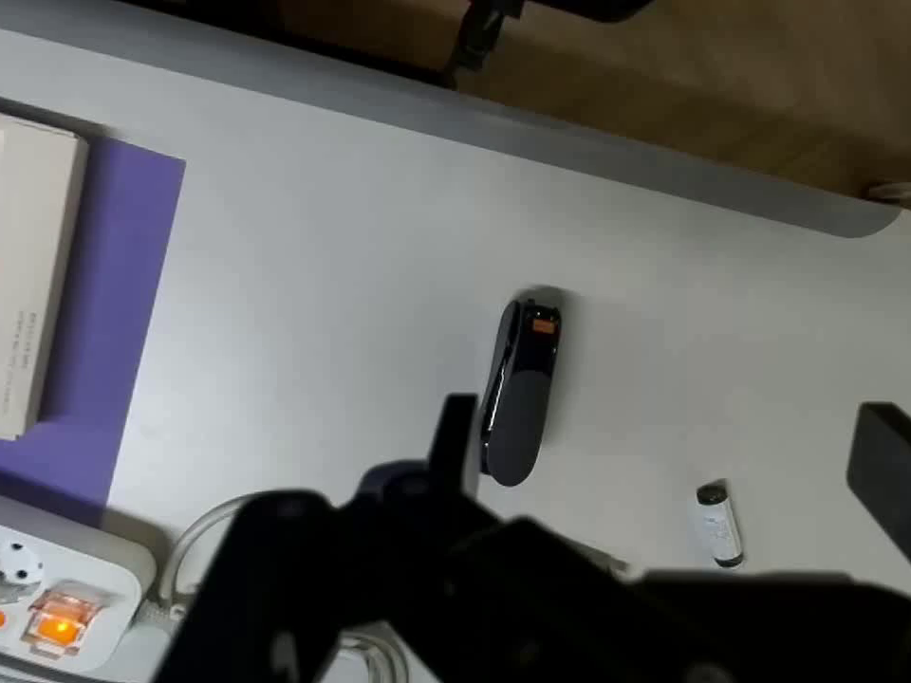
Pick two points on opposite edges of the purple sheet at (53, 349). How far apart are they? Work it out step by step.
Actual size ≈ 23.6 cm
Endpoints: (10, 497), (115, 141)
Apparent size = sqrt((115 - 10)^2 + (497 - 141)^2) = 371 px
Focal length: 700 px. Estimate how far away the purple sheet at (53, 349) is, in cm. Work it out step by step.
Distance from the camera = focal length * actual size / apparent size = 700 * 23.6 / 371 = 44.5 cm
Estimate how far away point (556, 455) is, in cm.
53.5
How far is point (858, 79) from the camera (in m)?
1.362
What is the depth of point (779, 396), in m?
0.576
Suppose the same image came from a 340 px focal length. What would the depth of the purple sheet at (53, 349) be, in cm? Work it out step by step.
Distance from the camera = focal length * actual size / apparent size = 340 * 23.6 / 371 = 21.6 cm
